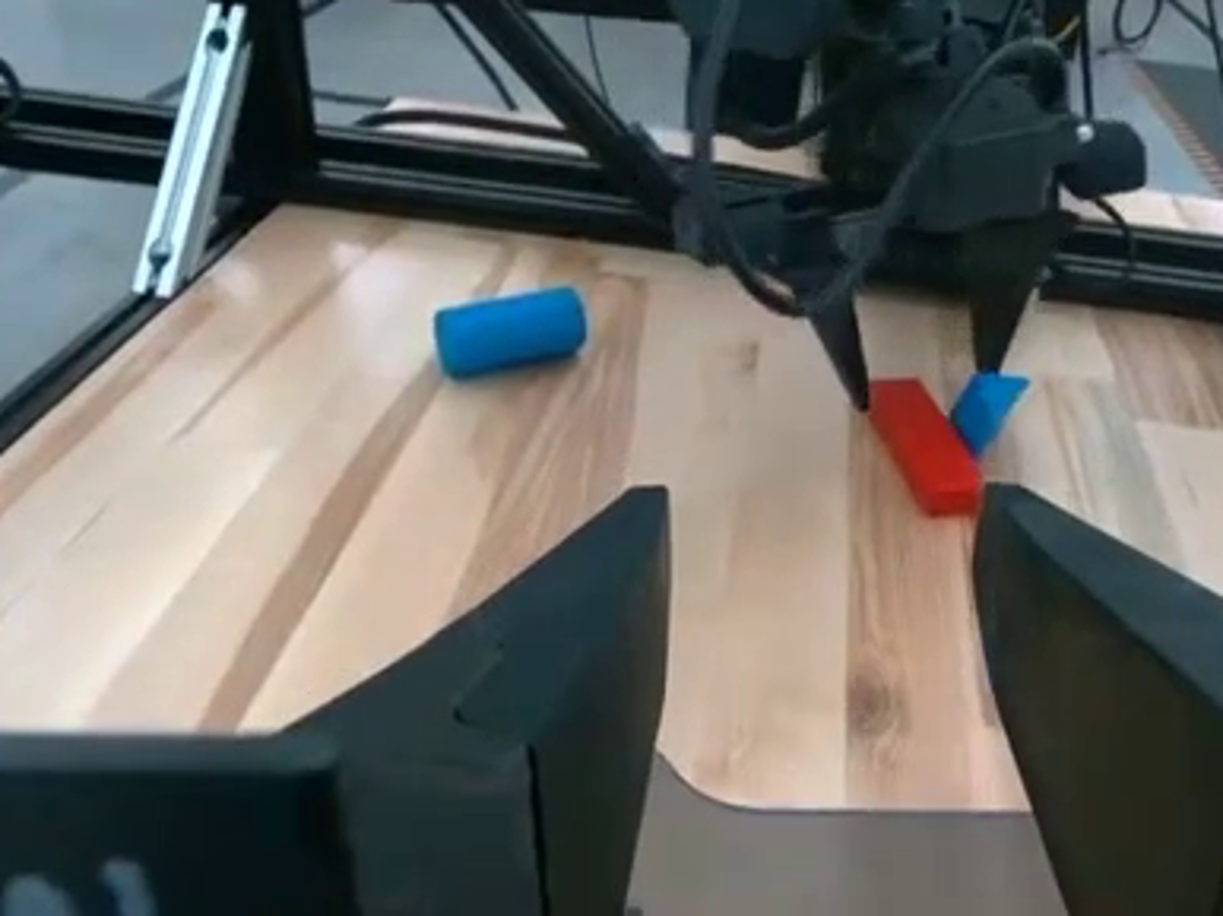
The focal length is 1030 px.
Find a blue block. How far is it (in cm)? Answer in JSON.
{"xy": [993, 388], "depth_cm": 43.4}
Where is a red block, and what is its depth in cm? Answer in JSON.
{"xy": [929, 458], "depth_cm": 41.2}
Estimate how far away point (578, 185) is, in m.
0.584
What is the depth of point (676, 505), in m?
0.394
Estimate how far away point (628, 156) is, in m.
0.538
